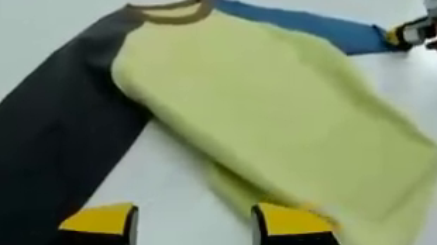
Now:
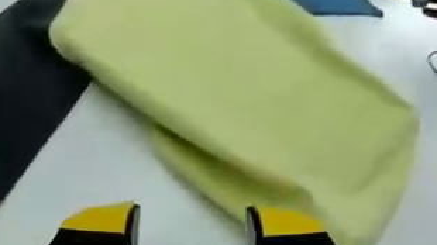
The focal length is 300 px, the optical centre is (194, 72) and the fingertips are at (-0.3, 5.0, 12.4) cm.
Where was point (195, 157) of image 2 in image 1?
[246, 191]
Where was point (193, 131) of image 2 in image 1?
[245, 168]
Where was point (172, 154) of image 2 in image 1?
[226, 188]
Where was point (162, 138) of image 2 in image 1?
[217, 173]
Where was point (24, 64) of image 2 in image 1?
[88, 98]
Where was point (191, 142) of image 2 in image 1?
[242, 177]
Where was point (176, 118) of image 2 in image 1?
[230, 157]
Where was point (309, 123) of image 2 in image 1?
[342, 159]
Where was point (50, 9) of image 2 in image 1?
[109, 47]
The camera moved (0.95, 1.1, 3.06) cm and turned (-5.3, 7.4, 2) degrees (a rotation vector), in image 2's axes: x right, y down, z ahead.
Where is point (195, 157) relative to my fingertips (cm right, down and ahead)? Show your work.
Same point in image 1: (246, 191)
Lens distortion: too large to triangulate
Depth ≈ 18.4 cm
Right of the camera ≈ 0.1 cm
Down from the camera ≈ 5.4 cm
From the fingertips = (right, down, depth) - fingertips = (0.1, 5.4, 18.4) - (-0.3, 5.0, 12.4) = (0.4, 0.4, 6.0) cm
Between the fingers? no
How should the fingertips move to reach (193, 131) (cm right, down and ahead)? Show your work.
Same point in image 1: (245, 168)
Lens distortion: too large to triangulate
Depth ≈ 17.6 cm
Right of the camera = (x - centre x) × depth / focal length = (193 - 194) × 17.6 / 300 = -0.1 cm
Down from the camera = (y - centre y) × depth / focal length = (131 - 72) × 17.6 / 300 = 3.5 cm
From the fingertips = (right, down, depth) - fingertips = (-0.1, 3.5, 17.6) - (-0.3, 5.0, 12.4) = (0.2, -1.5, 5.2) cm
Between the fingers? no
